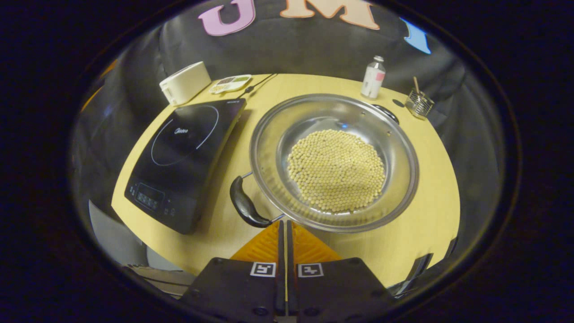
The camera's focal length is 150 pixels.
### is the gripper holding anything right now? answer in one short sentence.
no, the gripper isn't holding anything.

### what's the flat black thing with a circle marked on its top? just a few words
an induction cooktop

### Find the depth of pixel (x=378, y=223).
Pixel (x=378, y=223) sits about 139mm away.

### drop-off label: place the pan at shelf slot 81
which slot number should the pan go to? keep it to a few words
slot 81

### Which one is deeper in the image, the pot @ (x=334, y=161) or pixel (x=260, y=262)?
The pot @ (x=334, y=161), it's more distant.

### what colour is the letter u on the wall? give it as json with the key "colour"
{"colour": "purple"}

